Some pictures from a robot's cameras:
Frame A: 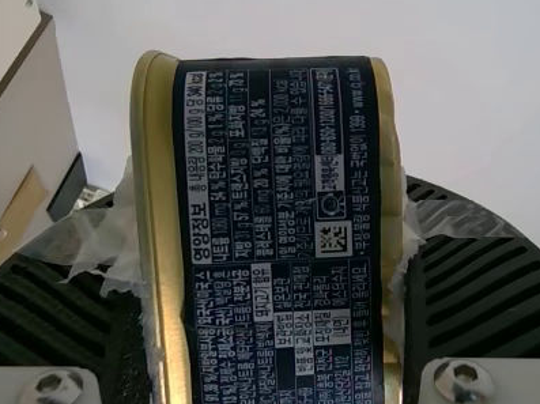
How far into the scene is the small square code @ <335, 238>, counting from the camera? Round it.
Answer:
roughly 10 centimetres
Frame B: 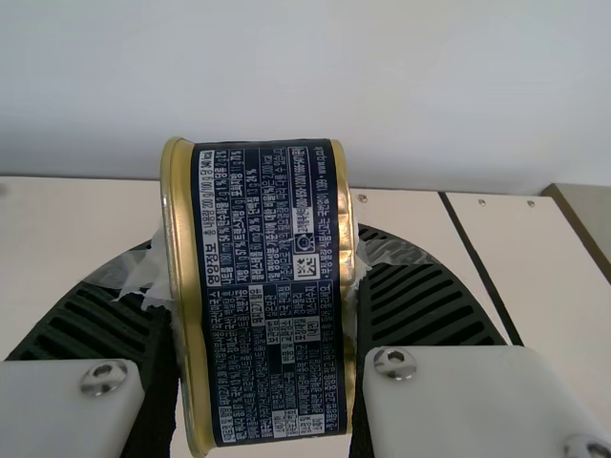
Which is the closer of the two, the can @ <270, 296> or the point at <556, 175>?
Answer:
the can @ <270, 296>
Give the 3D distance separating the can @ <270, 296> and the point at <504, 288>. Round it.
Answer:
roughly 54 centimetres
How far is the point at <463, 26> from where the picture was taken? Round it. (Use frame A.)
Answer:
roughly 68 centimetres
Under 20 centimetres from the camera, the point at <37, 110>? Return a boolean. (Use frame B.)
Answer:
false
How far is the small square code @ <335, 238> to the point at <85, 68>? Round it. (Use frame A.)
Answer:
roughly 100 centimetres
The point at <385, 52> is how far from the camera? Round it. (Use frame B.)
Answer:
roughly 42 centimetres
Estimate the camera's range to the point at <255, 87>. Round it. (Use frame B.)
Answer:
roughly 42 centimetres
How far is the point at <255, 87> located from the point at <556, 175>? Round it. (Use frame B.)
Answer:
roughly 62 centimetres
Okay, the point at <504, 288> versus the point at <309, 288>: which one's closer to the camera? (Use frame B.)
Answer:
the point at <309, 288>
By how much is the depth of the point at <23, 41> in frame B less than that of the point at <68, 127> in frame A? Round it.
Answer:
79 centimetres
